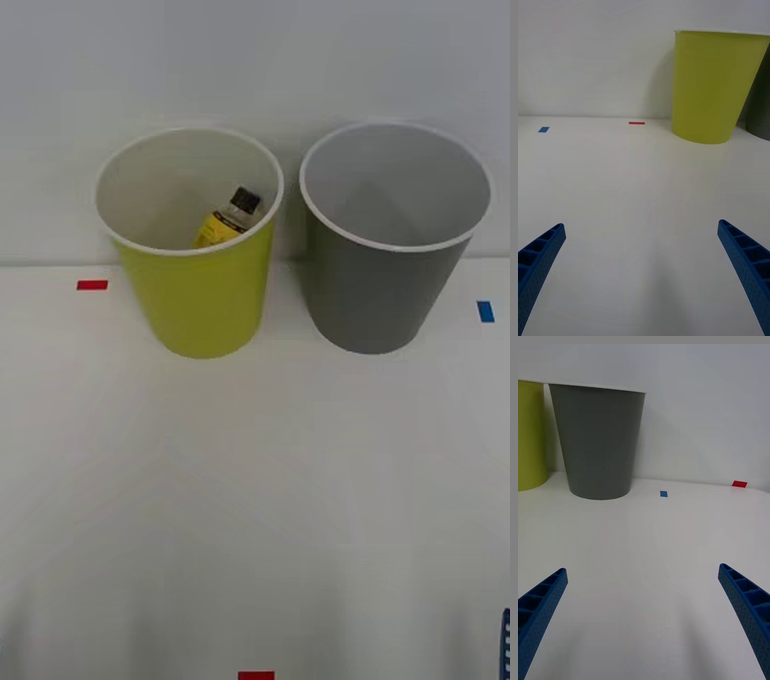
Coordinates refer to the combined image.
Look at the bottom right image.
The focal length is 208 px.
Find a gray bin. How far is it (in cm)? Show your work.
Position in the image: (599, 441)
Opposite edges: (586, 498), (597, 388)
Apparent size = √((597 - 586)² + (498 - 388)²) = 111 px
Physical size ≈ 23.2 cm
Distance from the camera = focal length · physical size / apparent size = 208 · 23.2 / 111 = 43.5 cm
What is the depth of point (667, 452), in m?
0.594
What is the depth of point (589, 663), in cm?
18.9
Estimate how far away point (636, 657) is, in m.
0.194
